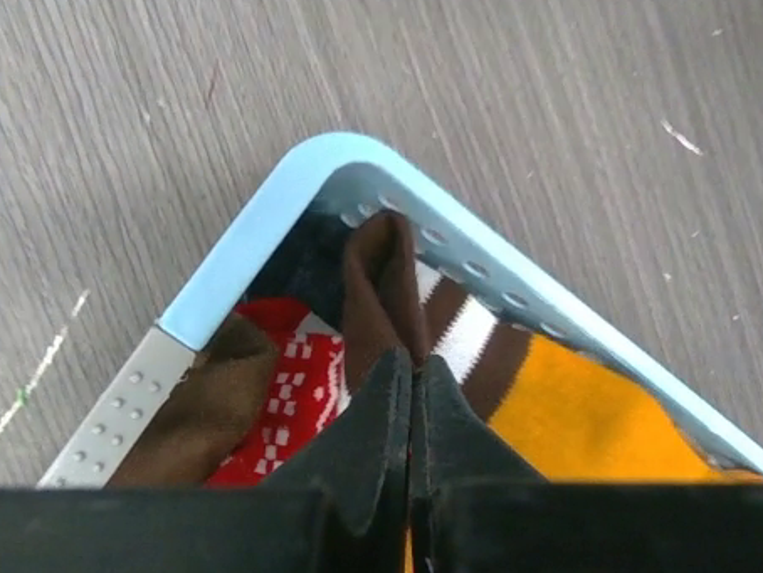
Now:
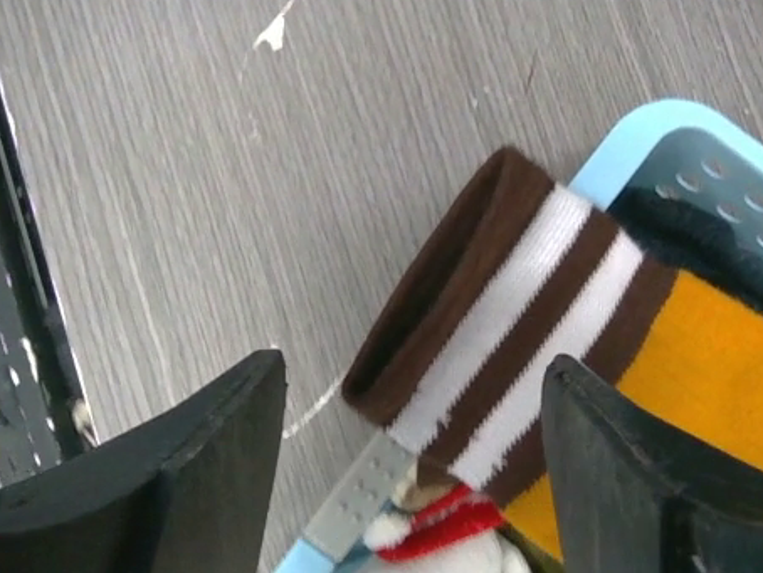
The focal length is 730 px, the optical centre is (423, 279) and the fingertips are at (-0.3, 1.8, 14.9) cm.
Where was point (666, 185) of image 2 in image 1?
[350, 214]
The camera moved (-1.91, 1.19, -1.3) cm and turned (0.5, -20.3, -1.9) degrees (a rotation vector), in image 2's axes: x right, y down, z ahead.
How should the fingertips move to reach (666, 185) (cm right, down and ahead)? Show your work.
Same point in image 1: (350, 214)
Lens distortion: small
Corrected for the turn = (350, 214) rotated by (-0.5, 20.3, 1.9) degrees = (615, 221)
Shift in x = 615 - 666 = -51 px
Pixels from centre = 615 - 423 = 192 px
Depth = (focal length * move right - pixels from centre * move ahead) / shift = (730 * (-1.91) - 192 * (-1.3)) / (-51) = (-1394.3 - (-249.6)) / (-51) = -1144.7 / (-51) = 22.4 cm
Right of the camera = (x - centre x) * depth / focal length = (666 - 423) * 22.4 / 730 = 7.5 cm
Down from the camera = (y - centre y) * depth / focal length = (185 - 279) * 22.4 / 730 = -2.9 cm
From the fingertips = (right, down, depth) - fingertips = (7.5, -2.9, 22.4) - (-0.3, 1.8, 14.9) = (7.8, -4.7, 7.5) cm
Is that point where the fingertips would close? no
